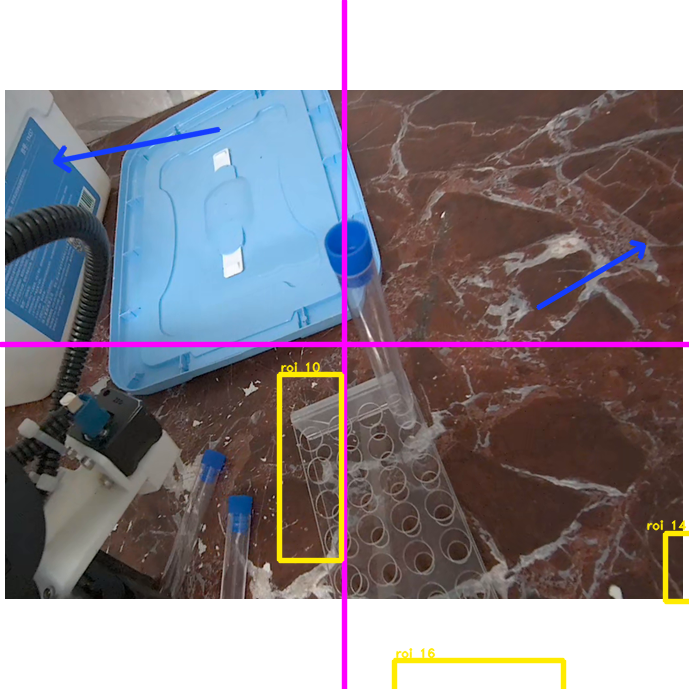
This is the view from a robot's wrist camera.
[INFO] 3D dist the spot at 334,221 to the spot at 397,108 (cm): 13
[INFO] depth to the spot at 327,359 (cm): 33
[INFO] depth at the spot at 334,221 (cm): 38
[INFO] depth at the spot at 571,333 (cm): 29
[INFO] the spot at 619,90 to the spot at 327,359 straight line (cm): 29
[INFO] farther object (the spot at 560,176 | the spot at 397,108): spot at 397,108
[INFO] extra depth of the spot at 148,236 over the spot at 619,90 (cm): 7
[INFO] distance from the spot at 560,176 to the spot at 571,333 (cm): 12
